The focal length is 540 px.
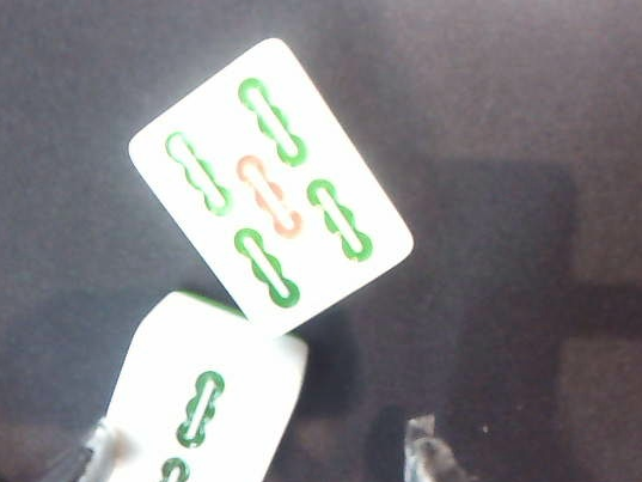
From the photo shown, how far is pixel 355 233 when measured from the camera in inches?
3.75

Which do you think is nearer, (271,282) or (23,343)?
(271,282)

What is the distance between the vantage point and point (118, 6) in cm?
10.8

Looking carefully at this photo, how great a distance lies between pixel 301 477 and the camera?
0.131 metres

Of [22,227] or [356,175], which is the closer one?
[356,175]

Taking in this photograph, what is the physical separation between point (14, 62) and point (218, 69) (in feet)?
0.141

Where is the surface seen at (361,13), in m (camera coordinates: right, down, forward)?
(0.008, -0.045, 0.106)

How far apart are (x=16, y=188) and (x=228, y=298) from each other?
52 millimetres

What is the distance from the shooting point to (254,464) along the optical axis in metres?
0.107

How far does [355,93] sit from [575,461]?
0.316 ft

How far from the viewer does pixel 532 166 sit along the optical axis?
11.1 cm

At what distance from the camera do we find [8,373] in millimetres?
129

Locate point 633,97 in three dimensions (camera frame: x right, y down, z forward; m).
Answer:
(0.061, -0.028, 0.107)

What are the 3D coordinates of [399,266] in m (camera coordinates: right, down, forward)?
(0.017, 0.005, 0.118)

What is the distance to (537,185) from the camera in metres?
0.112

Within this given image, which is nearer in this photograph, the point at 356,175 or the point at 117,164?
the point at 356,175

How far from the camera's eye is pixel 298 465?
131 millimetres

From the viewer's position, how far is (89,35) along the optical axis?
0.361ft

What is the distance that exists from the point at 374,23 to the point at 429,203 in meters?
0.038

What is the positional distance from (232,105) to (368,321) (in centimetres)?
5.7

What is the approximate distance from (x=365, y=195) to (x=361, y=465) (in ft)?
0.232
